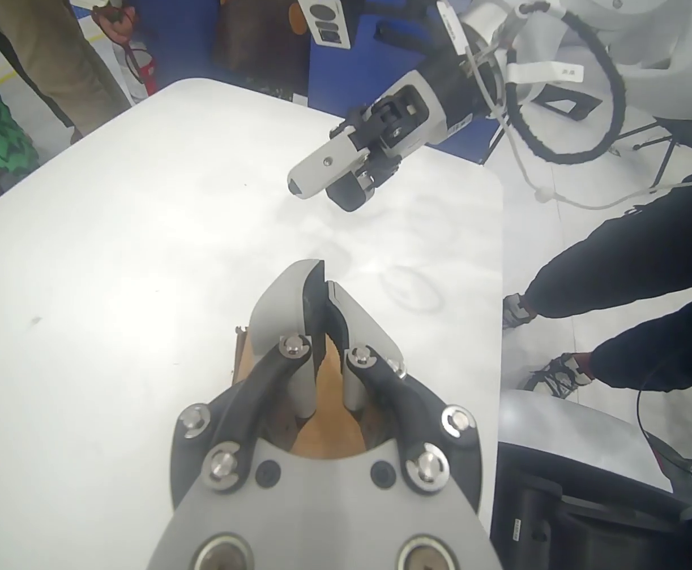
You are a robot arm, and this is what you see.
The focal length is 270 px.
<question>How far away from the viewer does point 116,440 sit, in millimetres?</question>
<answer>182mm</answer>
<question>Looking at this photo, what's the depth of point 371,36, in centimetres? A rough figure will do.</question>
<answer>47cm</answer>
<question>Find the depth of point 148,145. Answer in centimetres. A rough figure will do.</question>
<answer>35cm</answer>
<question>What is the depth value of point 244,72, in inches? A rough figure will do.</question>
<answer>22in</answer>
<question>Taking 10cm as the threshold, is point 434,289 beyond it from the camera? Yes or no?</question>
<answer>yes</answer>
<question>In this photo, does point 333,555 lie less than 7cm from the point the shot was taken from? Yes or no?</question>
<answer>yes</answer>
